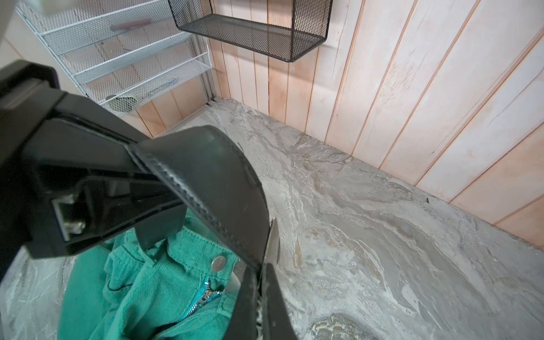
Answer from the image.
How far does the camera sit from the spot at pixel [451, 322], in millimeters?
That's 286mm.
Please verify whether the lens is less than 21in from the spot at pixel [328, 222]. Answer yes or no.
Yes
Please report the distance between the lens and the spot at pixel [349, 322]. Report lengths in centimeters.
29.6cm from the camera.
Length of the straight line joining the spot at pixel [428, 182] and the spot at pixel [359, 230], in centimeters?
19.4cm
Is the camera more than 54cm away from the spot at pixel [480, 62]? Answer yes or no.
No
